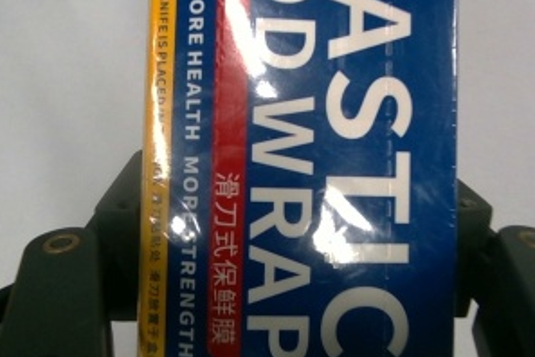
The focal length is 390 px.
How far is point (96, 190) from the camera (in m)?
0.174
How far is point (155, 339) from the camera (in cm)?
7.2
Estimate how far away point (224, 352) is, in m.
0.071
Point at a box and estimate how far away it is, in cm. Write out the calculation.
Location: (298, 246)
Opposite edges: (144, 156), (453, 158)
Size in pixels = sqrt((453 - 144)**2 + (158 - 156)**2) = 309 px
True size ~ 5.7 cm
Distance from the camera = focal length * true size / size in pixels = 390 * 5.7 / 309 = 7.2 cm
